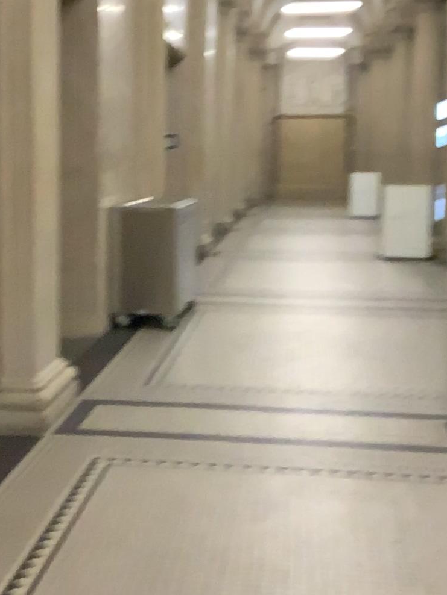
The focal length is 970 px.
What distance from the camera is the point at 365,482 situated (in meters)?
4.47

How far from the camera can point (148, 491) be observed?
14.0 feet

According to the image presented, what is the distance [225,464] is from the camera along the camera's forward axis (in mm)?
4655

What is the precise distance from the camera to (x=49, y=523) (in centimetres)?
388
